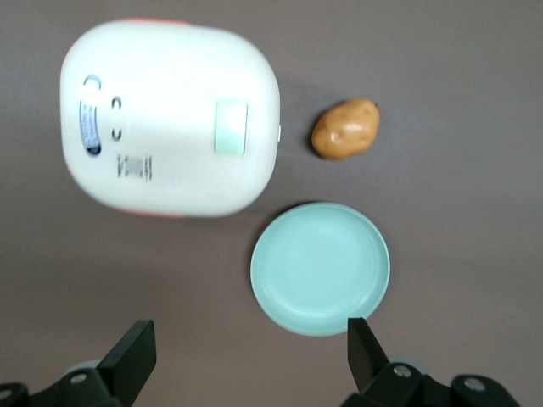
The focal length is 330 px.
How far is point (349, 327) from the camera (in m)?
0.14
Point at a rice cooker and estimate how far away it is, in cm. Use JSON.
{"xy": [170, 119], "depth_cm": 26.5}
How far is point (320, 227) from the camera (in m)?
0.47
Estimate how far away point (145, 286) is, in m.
0.49
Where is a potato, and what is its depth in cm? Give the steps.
Pixel: (346, 130)
Opposite edges: (311, 141), (379, 117)
Apparent size = sqrt((379 - 311)^2 + (141 - 117)^2) = 72 px
Real size: about 9.0 cm
Depth = focal length * real size / apparent size = 330 * 9.0 / 72 = 41.2 cm
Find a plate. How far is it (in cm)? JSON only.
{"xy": [320, 268], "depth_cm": 47.9}
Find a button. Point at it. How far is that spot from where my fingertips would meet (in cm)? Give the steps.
Where the fingertips would meet: at (254, 316), depth: about 15.5 cm
Button: at (229, 128), depth: about 26.7 cm
Forward = object depth - fingertip depth = 26.7 - 15.5 = 11.2 cm
Right of the fingertips: about -2.8 cm
Down from the fingertips: about -11.5 cm
Distance = sqrt(forward^2 + right^2 + down^2) = sqrt(11.2^2 + (-2.8)^2 + (-11.5)^2) = 16.3 cm
